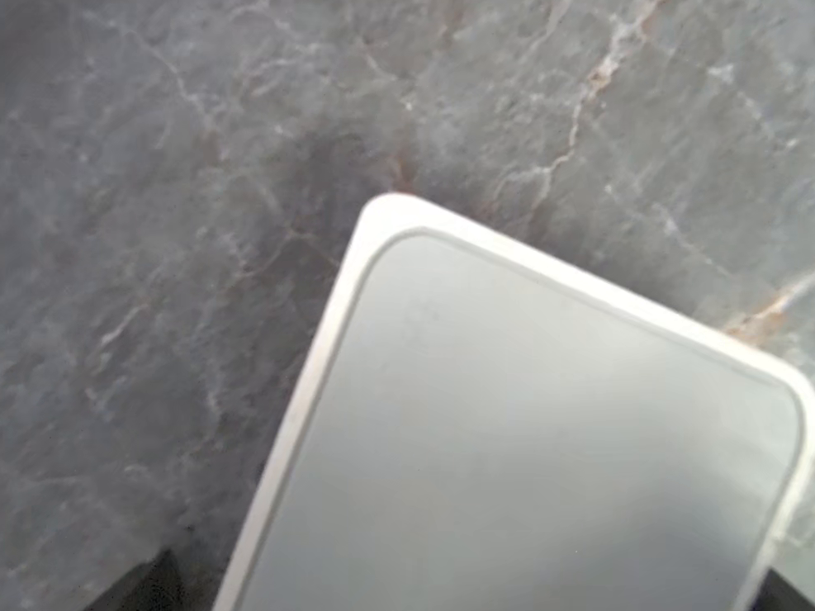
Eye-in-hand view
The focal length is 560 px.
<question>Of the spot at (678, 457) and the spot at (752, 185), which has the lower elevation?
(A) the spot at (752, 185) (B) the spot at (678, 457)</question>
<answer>A</answer>
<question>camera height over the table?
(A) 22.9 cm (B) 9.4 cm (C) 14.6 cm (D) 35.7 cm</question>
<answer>B</answer>
